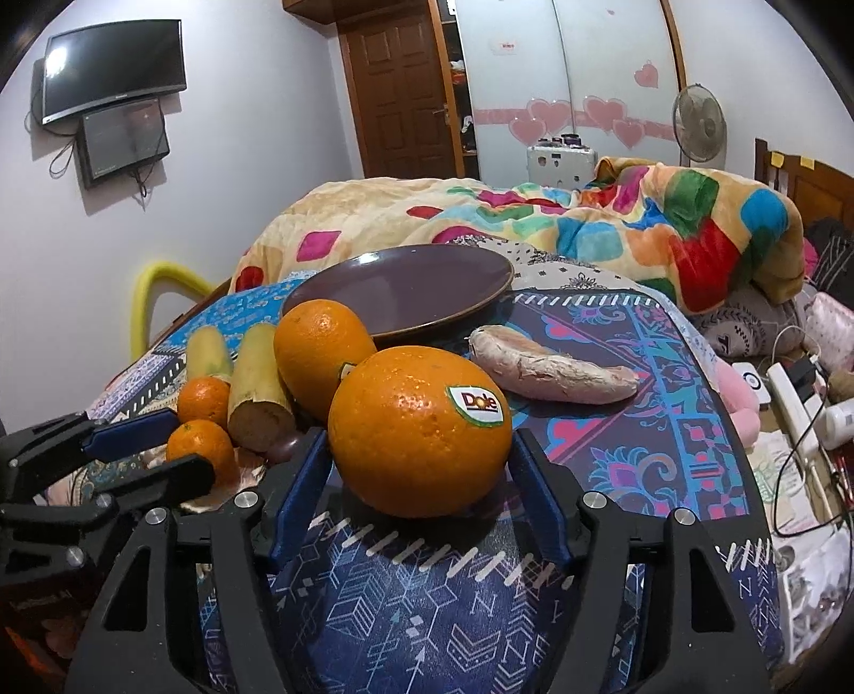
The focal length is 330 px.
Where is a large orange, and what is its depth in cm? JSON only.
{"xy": [419, 420], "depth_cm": 9.1}
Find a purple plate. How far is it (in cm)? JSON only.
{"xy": [401, 290], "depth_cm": 28.4}
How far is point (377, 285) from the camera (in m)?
0.30
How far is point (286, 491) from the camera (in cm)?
7.6
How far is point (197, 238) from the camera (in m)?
1.17
